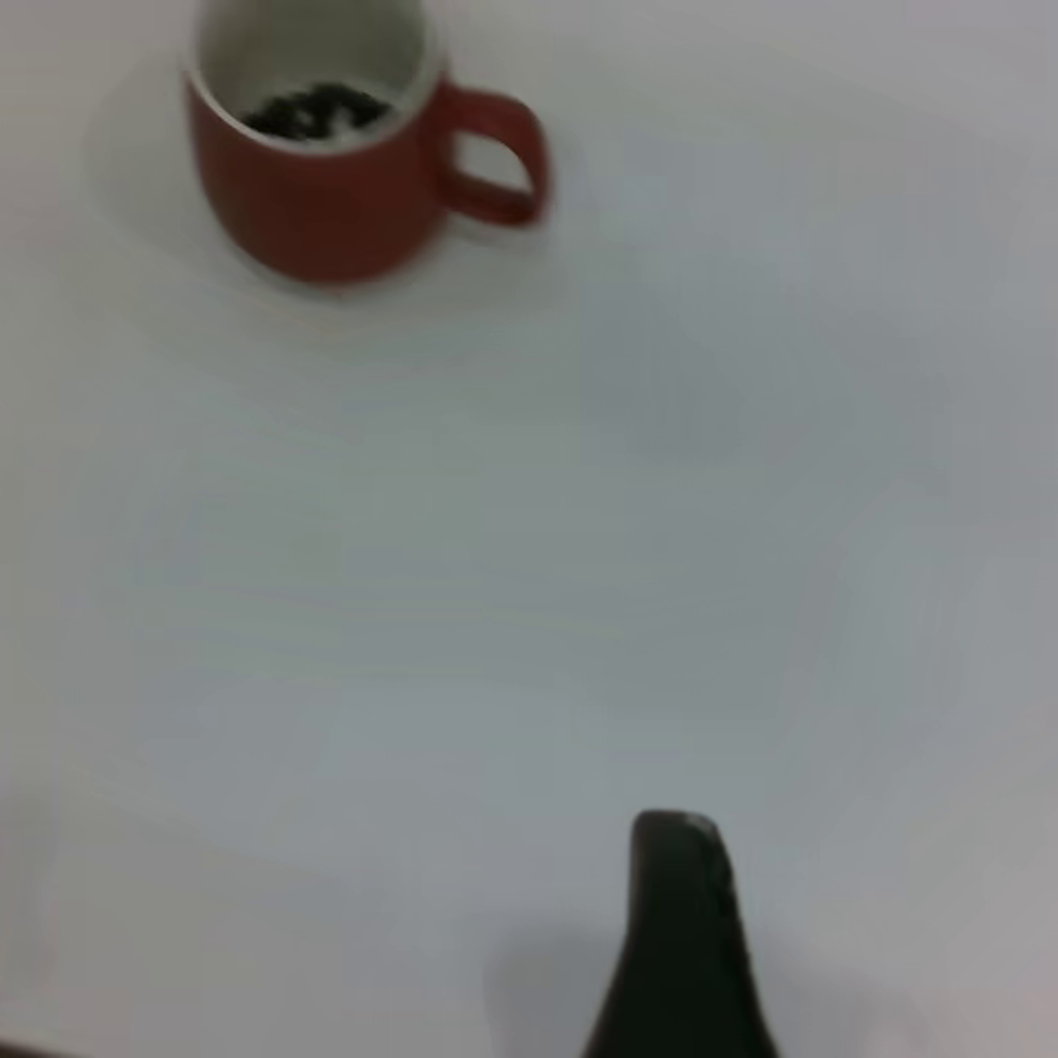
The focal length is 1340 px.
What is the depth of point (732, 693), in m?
0.464
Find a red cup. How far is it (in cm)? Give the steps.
Location: (318, 166)
Endpoints: (192, 143), (545, 143)
Size in pixels = 545 - 192 = 353 px
Actual size ≈ 11.8 cm
Distance from the camera = focal length · actual size / size in pixels = 1340 · 11.8 / 353 = 44.8 cm
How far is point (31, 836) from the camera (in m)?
0.441
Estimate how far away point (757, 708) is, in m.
0.463
